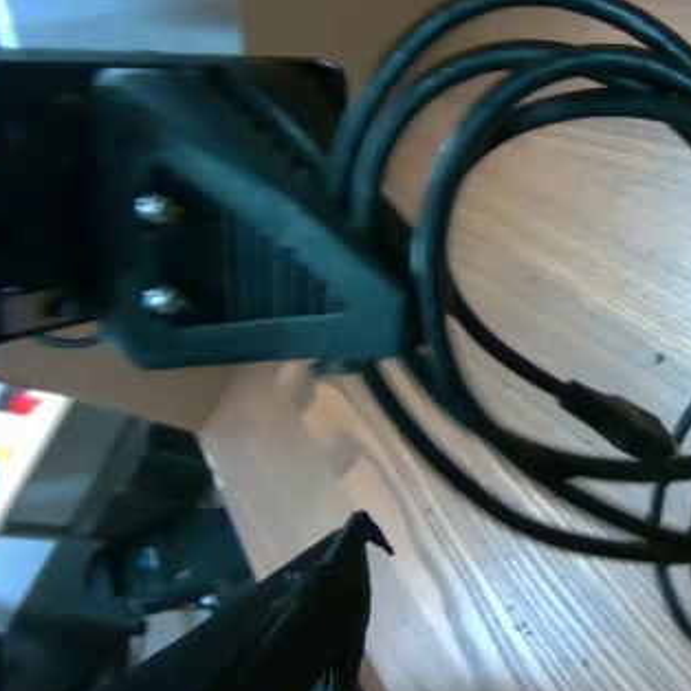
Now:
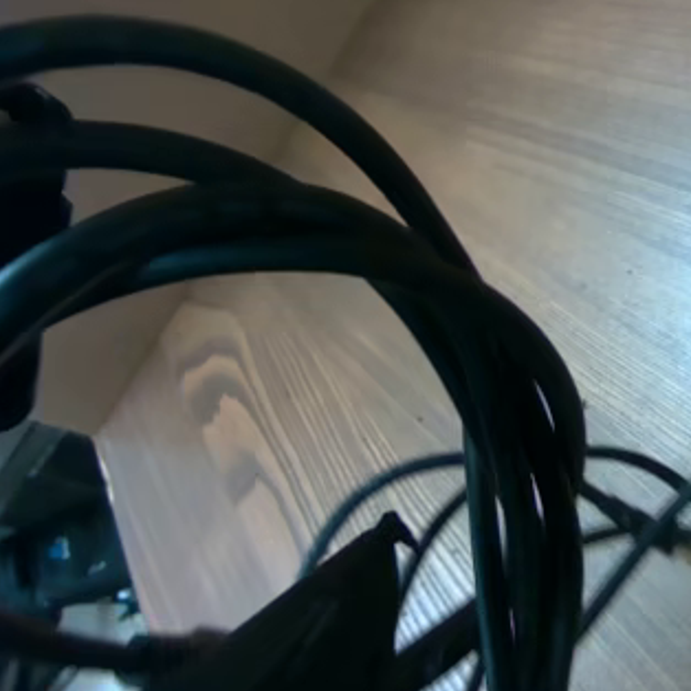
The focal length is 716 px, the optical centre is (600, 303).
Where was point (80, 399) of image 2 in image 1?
[185, 397]
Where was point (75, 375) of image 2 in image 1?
[181, 374]
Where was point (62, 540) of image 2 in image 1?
[149, 550]
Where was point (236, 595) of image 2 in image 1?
hidden
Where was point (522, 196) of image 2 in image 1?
[590, 180]
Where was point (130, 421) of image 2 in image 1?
[231, 415]
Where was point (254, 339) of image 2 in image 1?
hidden
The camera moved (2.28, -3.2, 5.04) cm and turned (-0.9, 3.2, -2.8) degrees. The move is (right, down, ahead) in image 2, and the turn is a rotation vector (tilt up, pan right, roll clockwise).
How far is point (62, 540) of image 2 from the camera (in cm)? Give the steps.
Same point in image 1: (149, 550)
Lens distortion: too large to triangulate
Depth by eye ≈ 189.3 cm
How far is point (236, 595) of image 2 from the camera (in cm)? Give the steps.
Same point in image 1: hidden, so can't triangulate
Depth by eye ≈ 56.5 cm
